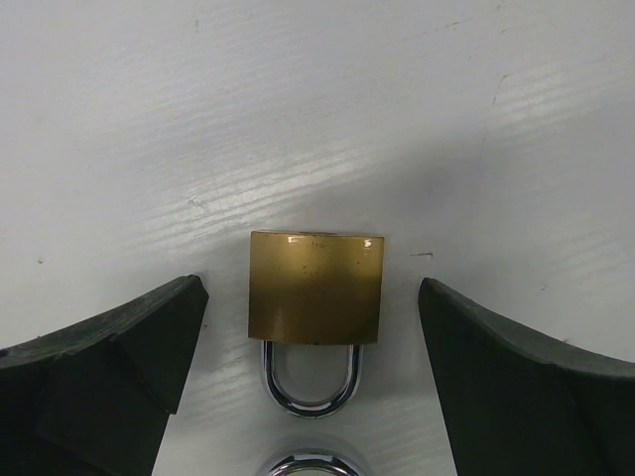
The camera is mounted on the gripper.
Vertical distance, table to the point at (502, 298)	0.000m
